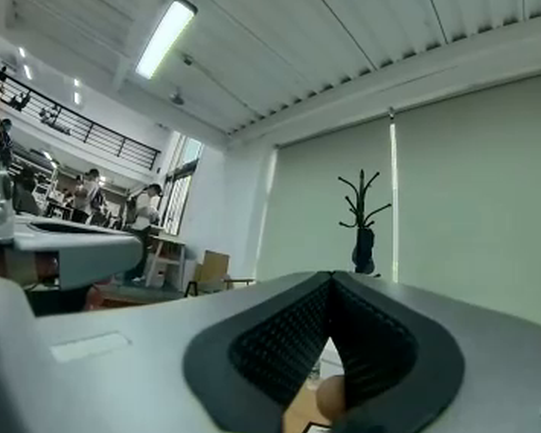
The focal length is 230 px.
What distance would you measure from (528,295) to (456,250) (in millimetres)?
568

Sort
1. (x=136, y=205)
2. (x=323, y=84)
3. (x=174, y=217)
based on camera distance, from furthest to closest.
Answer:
(x=174, y=217) → (x=136, y=205) → (x=323, y=84)

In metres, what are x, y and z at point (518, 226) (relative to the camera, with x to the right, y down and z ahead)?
(1.543, 0.169, 0.965)

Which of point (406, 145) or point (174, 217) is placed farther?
point (174, 217)

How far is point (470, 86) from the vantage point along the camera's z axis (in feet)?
3.935

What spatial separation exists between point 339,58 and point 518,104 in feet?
5.321

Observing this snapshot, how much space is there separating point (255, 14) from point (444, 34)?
1.587 metres

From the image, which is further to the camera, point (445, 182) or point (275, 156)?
point (275, 156)

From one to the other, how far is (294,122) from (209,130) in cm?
165.8

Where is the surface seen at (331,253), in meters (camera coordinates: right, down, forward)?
(0.551, 0.360, 2.130)

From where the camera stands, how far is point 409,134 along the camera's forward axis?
1.682 m

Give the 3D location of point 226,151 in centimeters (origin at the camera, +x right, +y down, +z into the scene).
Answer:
(-78.9, -108.3, 395.2)

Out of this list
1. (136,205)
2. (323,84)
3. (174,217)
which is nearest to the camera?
(323,84)

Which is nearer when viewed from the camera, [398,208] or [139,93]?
[398,208]

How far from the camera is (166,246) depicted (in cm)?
361.8

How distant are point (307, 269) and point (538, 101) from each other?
8.294 feet

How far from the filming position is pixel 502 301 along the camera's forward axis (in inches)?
39.67

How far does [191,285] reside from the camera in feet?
9.594

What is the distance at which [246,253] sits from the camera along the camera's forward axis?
287.0 cm

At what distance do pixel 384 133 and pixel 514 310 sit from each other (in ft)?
5.850

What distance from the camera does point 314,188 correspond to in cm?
245.1

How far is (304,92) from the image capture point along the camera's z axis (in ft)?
7.656

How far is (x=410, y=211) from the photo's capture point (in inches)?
62.84
